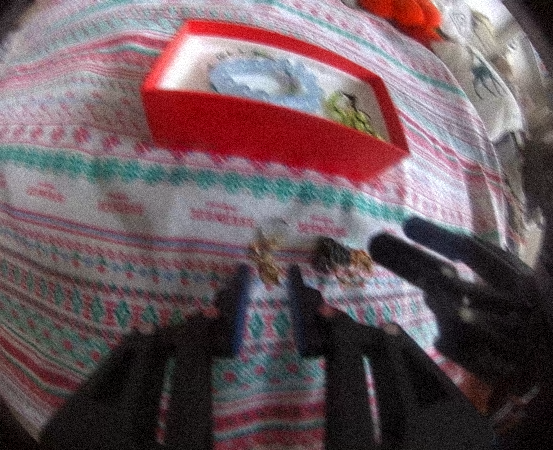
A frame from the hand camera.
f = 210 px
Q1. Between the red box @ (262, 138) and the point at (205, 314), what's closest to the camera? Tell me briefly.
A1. the point at (205, 314)

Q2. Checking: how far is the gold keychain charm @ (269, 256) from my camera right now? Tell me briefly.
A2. Close to 5.3 inches.

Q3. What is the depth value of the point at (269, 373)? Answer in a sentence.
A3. I'd say 4.3 inches.

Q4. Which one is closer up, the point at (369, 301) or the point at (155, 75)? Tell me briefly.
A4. The point at (155, 75), by the look of it.

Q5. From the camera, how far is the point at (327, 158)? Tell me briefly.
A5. About 5.6 inches.

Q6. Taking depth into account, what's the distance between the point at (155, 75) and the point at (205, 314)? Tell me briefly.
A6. About 4.8 inches.

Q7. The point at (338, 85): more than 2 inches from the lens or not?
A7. Yes

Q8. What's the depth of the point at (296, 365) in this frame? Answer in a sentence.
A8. The depth is 4.4 inches.

